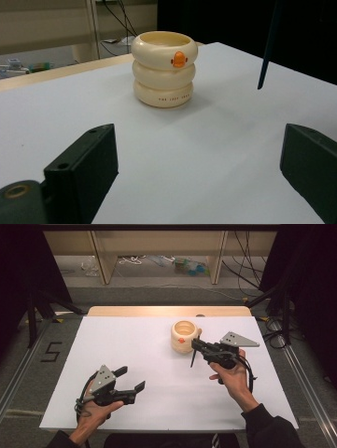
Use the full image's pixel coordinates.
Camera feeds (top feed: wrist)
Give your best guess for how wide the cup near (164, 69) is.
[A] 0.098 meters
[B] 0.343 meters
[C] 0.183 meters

A

